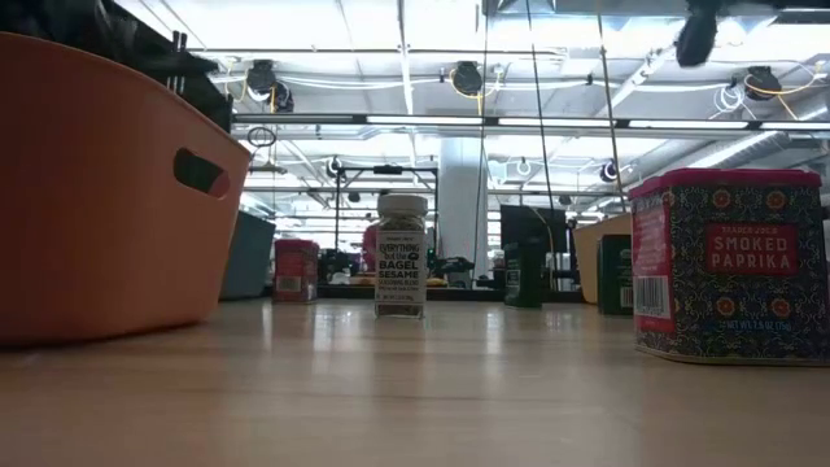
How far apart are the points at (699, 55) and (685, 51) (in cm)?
1.6
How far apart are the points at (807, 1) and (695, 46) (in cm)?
9.2
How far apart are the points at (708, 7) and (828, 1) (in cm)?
9.6
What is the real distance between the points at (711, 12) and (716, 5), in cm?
1.2
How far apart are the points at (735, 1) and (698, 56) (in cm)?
5.9
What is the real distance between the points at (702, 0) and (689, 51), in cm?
4.9
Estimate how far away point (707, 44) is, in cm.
46.2
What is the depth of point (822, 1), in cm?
40.1
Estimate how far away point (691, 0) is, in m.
0.438
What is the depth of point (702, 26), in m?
0.461
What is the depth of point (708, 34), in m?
0.452
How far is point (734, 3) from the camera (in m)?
0.425
